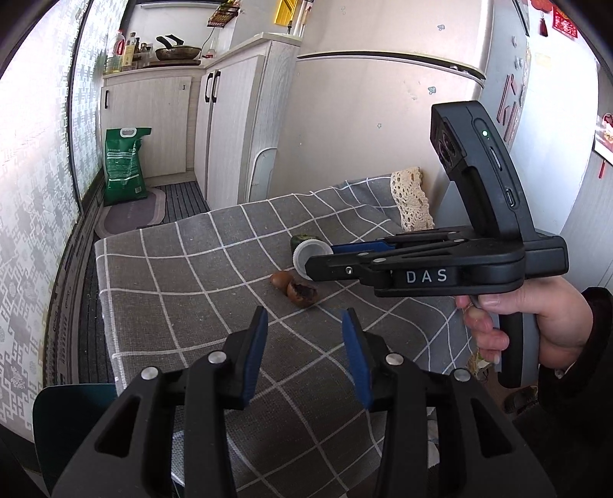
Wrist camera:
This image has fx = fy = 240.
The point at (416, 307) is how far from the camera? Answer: about 16.3 cm
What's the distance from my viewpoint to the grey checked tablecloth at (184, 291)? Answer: about 13.5 cm
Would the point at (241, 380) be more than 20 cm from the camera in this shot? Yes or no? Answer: no
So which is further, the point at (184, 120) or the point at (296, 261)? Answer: the point at (184, 120)
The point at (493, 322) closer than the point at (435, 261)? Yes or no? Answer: no
